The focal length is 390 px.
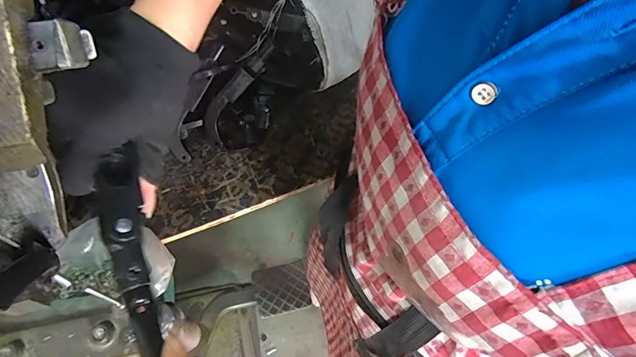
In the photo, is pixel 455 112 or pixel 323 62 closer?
pixel 455 112

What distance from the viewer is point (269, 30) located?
0.567m

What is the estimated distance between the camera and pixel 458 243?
177 mm

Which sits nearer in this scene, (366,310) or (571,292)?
(571,292)

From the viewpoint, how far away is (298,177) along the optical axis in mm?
609

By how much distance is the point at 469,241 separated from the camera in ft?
0.564

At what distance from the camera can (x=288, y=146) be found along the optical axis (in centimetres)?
63.3

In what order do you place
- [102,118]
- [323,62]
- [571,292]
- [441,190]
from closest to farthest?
[571,292], [441,190], [102,118], [323,62]

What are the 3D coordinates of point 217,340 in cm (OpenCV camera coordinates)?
(-27.4, 44.3, 108.3)

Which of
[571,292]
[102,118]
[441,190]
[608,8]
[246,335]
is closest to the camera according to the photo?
[608,8]

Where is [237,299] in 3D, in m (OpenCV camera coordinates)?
(-0.218, 0.330, 1.074)

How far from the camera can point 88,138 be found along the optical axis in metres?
0.242

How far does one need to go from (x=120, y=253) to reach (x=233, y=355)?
946mm

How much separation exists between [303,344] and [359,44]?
2.973 feet

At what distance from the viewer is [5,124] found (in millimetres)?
172

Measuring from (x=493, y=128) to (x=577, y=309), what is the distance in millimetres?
80

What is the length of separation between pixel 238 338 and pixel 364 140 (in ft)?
3.312

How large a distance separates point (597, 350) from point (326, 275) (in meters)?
0.624

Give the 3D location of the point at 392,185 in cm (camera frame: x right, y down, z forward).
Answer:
(4.2, 0.4, 21.9)

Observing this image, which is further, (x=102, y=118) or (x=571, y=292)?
(x=102, y=118)

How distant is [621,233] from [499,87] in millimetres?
73

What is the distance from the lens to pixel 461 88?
18.0cm

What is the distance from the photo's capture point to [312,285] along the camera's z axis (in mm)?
892
